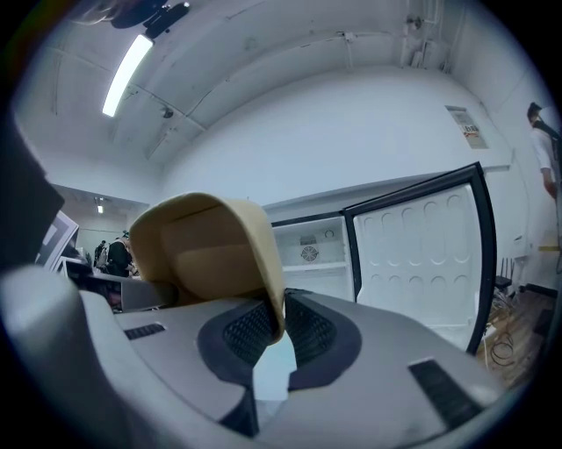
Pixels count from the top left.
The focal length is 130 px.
Question: Checking: how far is the mini fridge located at (312, 259) from my camera right now? (Unit: cm)
Answer: 68.9 cm.

Question: Checking: how far is point (227, 113) from my camera right now? (Unit: cm)
Answer: 157.1 cm.

Question: Checking: how far is point (376, 217) from my camera right now? (Unit: cm)
Answer: 34.2 cm.

Question: Checking: how far is point (255, 148) from my camera right now? (Unit: cm)
Answer: 130.6 cm.

Question: Checking: how far is point (356, 108) from my camera right now? (Unit: cm)
Answer: 93.6 cm.

